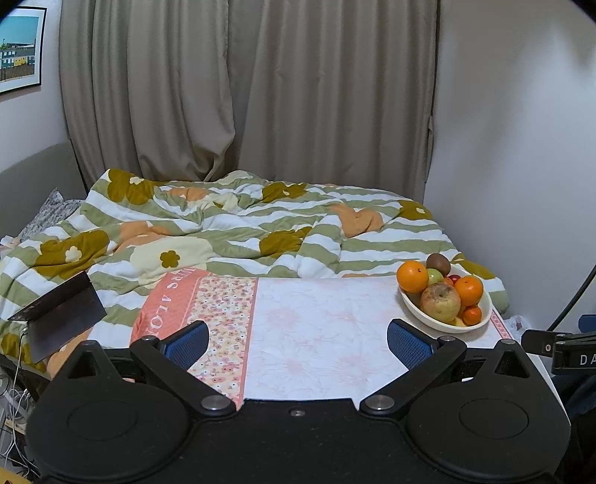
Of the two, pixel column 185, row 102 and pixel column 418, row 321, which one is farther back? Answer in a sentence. Pixel column 185, row 102 is farther.
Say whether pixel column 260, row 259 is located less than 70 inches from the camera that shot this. Yes.
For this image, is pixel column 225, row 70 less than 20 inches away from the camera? No.
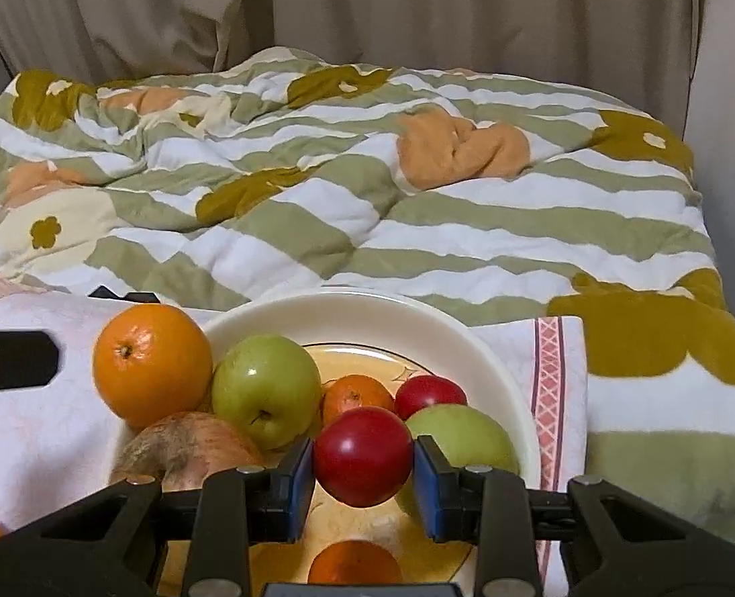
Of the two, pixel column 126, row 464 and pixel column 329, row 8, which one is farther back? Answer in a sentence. Pixel column 329, row 8 is farther.
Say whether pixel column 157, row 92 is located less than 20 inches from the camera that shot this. No.
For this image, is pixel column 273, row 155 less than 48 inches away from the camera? Yes.
